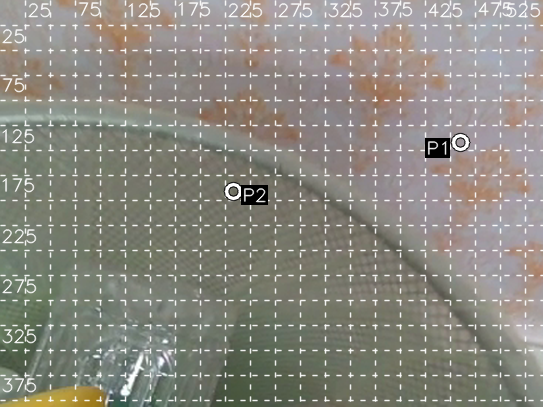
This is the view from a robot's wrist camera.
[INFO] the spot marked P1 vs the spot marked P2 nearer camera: The spot marked P2.
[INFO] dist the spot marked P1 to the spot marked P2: 178 mm.
